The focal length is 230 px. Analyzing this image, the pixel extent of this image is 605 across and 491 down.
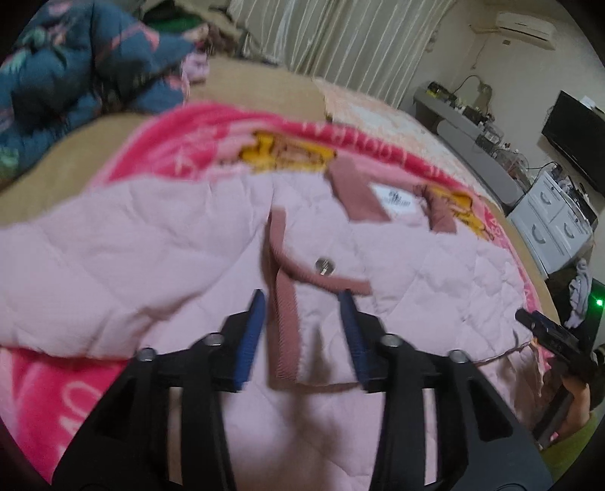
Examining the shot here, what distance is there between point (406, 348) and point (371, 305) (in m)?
0.102

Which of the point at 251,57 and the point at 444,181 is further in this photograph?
the point at 251,57

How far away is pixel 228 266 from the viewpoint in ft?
0.588

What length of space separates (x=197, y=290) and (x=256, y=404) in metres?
0.091

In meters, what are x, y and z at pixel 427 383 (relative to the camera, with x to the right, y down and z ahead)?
(0.044, 0.050, 0.061)

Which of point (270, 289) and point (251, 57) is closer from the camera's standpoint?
point (270, 289)

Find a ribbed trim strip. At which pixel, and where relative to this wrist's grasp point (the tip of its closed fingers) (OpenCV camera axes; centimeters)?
(286,332), offset (-1.0, 2.4, 0.8)

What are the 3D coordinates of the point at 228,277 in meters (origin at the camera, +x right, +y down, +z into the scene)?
(-0.057, 0.029, 0.173)

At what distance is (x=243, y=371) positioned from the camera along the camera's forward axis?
7.0 cm

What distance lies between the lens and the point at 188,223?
19.0cm

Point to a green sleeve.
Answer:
(572, 447)

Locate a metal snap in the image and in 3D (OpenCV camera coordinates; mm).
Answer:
(323, 264), at (17, 19, 180)

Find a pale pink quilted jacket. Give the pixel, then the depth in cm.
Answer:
[151,264], 14.8 cm

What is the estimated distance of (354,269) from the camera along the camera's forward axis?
0.187m

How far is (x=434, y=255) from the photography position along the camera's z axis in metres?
0.227

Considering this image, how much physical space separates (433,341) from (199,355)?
176 millimetres

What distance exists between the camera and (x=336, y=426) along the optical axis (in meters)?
0.121

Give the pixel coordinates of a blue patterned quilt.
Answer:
(76, 68)

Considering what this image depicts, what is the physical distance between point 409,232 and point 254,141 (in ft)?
0.940

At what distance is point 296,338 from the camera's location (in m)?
0.136

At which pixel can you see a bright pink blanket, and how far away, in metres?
(181, 143), 0.315 metres

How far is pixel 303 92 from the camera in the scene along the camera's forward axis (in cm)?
83.1

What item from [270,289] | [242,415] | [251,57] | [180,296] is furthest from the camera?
[251,57]
